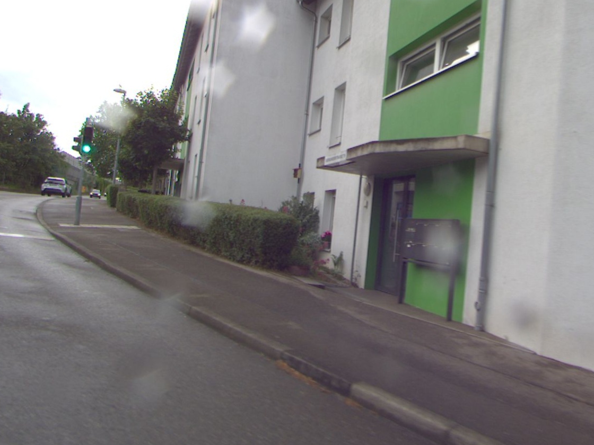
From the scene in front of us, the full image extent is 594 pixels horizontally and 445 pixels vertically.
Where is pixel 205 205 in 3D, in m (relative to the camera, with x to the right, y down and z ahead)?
(-2.26, -0.41, 13.45)

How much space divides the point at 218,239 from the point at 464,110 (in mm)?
6604

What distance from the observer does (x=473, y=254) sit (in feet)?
24.8

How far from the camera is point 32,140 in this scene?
74.3 m

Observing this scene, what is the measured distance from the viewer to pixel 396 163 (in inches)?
358

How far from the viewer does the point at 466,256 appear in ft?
25.3

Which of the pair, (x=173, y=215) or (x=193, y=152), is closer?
(x=173, y=215)

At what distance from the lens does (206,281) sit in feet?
29.0

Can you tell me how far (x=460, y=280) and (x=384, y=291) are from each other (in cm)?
315

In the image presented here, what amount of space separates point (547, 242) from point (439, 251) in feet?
6.82

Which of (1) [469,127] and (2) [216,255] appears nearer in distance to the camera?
(1) [469,127]

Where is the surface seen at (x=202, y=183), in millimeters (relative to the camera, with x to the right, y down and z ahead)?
(-2873, -1182, 16628)

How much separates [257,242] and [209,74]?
951 cm

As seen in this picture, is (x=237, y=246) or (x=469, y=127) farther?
(x=237, y=246)

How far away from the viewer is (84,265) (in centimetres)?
1028

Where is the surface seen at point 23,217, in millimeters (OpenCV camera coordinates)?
(-9315, -167, 19136)

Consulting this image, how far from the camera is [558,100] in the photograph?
6.11 metres

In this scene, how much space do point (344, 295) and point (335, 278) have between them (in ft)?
8.01

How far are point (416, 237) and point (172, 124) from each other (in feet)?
54.1

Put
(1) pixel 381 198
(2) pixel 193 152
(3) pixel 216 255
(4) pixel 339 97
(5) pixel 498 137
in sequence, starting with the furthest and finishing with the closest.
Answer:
(2) pixel 193 152 > (4) pixel 339 97 > (3) pixel 216 255 > (1) pixel 381 198 > (5) pixel 498 137

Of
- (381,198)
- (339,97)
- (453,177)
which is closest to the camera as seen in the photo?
(453,177)

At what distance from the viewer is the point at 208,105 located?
1692 centimetres

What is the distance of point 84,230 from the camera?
1631 centimetres
